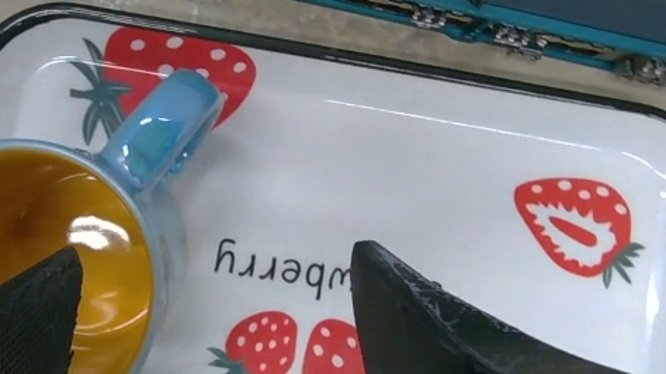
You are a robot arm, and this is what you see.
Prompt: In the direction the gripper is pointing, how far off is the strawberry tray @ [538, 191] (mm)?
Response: ~99 mm

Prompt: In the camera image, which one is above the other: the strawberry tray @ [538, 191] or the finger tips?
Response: the strawberry tray @ [538, 191]

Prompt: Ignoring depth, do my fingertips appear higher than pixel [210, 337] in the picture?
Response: yes

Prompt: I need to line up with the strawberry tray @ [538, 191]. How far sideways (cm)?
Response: 14.6 cm right

